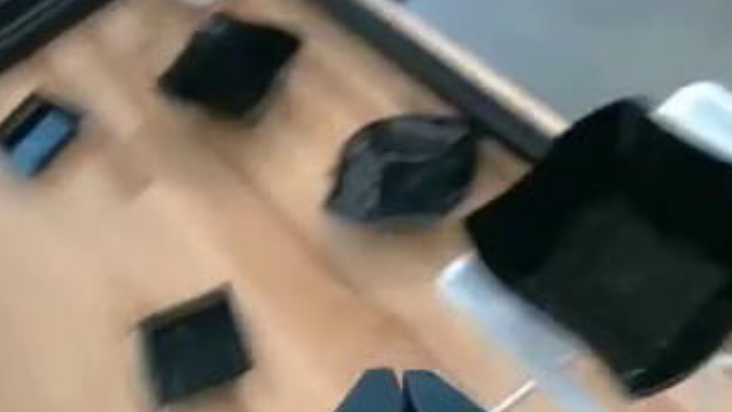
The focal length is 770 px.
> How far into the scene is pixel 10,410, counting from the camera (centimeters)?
About 46.1 centimeters from the camera.
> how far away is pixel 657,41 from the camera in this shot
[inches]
It's about 66.2 inches away.
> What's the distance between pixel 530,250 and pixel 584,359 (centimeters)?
Just about 4.2 centimeters.
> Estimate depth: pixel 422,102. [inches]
It's about 21.4 inches away.
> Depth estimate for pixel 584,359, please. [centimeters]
26.8 centimeters.
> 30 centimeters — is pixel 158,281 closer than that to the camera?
No.
